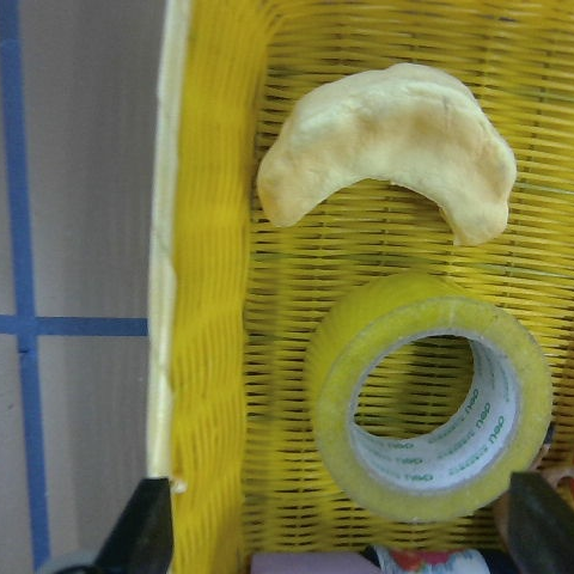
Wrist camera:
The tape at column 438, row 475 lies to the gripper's right.
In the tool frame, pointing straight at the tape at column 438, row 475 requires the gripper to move down.
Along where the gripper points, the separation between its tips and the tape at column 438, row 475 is 11.0 cm.
